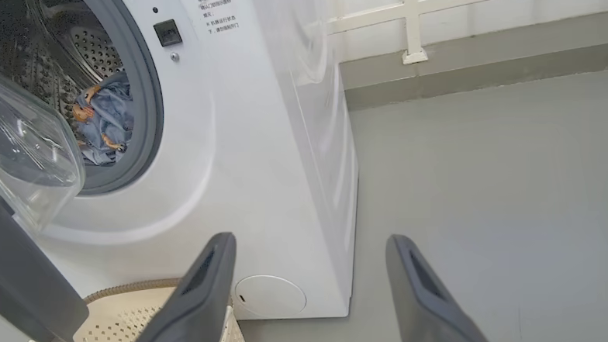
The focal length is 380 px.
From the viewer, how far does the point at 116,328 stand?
0.571 m

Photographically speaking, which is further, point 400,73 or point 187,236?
point 400,73

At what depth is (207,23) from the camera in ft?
1.050

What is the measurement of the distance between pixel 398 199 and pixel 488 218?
0.160 meters

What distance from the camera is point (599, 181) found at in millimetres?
630

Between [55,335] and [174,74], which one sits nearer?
[55,335]

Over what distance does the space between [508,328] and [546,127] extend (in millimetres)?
501

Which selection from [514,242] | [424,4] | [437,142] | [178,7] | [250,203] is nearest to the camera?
[178,7]

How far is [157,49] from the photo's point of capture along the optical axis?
1.177ft

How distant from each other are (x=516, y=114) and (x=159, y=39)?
0.807 metres

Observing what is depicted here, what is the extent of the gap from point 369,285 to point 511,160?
39.2 centimetres

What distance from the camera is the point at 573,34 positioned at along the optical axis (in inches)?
37.95

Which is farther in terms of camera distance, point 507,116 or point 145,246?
point 507,116

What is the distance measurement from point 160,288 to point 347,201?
317mm

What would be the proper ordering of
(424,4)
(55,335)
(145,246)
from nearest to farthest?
(55,335) < (145,246) < (424,4)

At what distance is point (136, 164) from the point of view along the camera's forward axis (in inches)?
17.47

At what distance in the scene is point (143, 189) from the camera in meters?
0.467

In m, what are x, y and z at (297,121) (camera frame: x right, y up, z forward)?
(-0.006, 0.050, 0.384)

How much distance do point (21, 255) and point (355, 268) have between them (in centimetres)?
49.0

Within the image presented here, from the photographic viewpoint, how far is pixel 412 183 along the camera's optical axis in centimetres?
75.8

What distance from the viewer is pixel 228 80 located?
0.347 m

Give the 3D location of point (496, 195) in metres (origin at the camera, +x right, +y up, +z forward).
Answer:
(0.343, -0.043, 0.669)

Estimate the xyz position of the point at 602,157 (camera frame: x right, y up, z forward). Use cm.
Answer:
(53.9, 2.5, 67.4)
